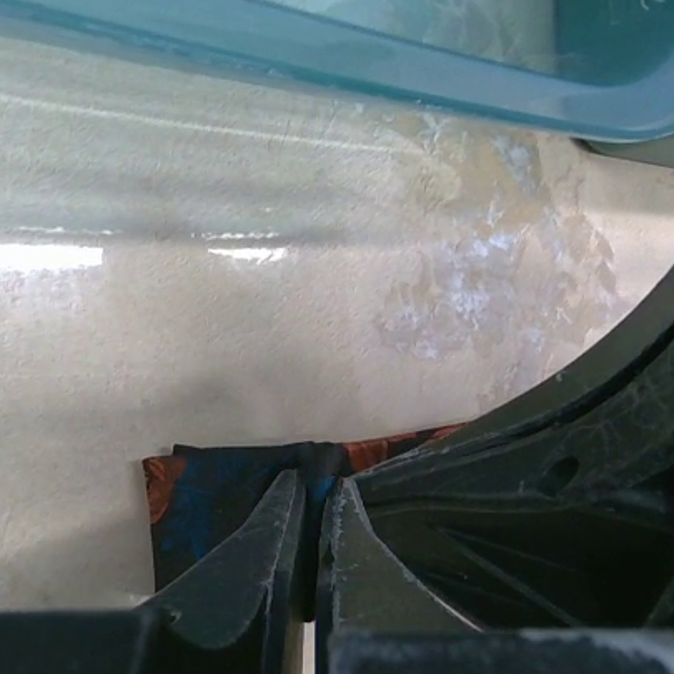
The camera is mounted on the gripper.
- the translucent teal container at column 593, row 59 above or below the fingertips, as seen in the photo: above
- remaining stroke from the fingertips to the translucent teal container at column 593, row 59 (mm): 158
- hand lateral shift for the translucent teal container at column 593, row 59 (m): 0.095 right
